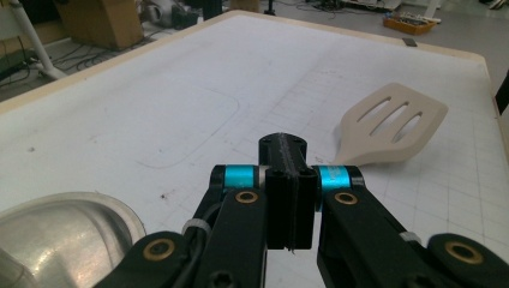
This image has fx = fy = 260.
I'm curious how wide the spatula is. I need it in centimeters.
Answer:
7.8 centimetres
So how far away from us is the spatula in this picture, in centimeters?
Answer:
24.9 centimetres
